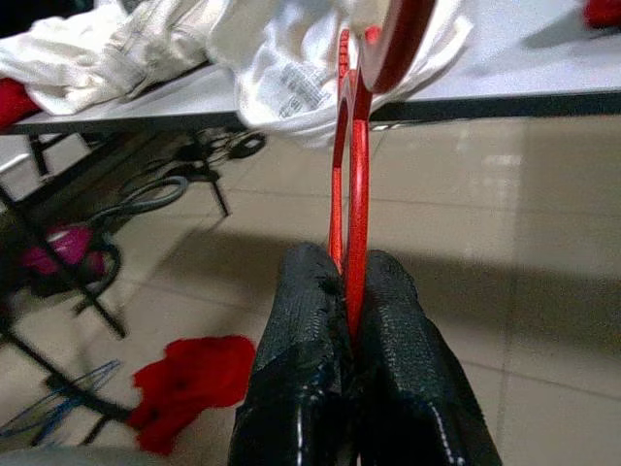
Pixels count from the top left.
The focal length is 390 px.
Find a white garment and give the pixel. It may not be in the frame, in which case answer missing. (x=292, y=67)
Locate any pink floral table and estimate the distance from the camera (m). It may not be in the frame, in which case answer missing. missing
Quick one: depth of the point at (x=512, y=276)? ~0.979 m.
